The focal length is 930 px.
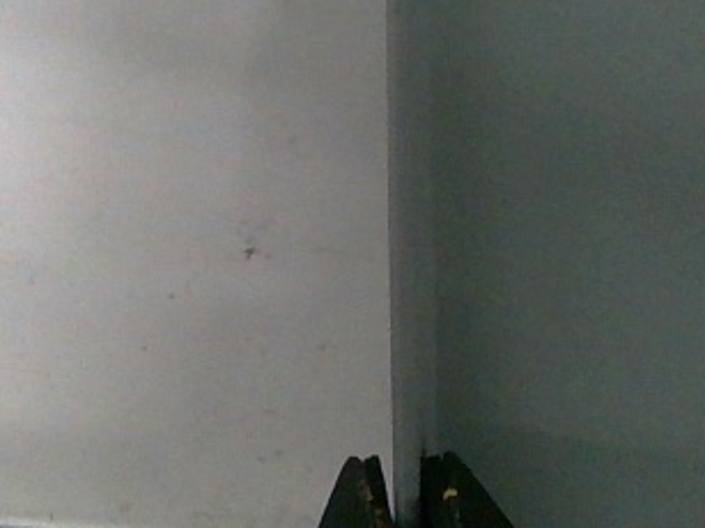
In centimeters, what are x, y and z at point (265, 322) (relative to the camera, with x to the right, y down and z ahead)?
(-1.4, 0.9, 14.6)

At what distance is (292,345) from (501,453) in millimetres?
48

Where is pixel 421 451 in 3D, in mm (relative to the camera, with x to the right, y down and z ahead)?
(7, 20, 101)

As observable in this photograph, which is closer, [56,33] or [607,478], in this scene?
[607,478]

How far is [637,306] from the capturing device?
12.1cm

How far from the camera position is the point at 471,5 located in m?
0.14

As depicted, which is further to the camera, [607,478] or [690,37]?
[690,37]

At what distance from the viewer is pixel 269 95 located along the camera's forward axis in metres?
0.14

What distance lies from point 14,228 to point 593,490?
0.326 ft

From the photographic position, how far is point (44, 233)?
0.15 metres

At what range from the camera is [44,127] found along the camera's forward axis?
15.4cm

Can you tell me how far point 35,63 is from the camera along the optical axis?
155mm

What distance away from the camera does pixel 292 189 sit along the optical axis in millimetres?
161

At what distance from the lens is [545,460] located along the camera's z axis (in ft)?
0.36

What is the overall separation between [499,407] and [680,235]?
0.04 meters

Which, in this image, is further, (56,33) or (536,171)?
(56,33)

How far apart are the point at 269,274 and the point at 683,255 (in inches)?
2.38

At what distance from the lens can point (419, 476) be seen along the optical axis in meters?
0.10

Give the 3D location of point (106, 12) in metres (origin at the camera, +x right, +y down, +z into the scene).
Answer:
(-0.042, -0.043, 0.158)

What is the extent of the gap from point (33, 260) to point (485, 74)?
0.257 feet

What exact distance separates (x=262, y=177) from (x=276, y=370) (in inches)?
1.20
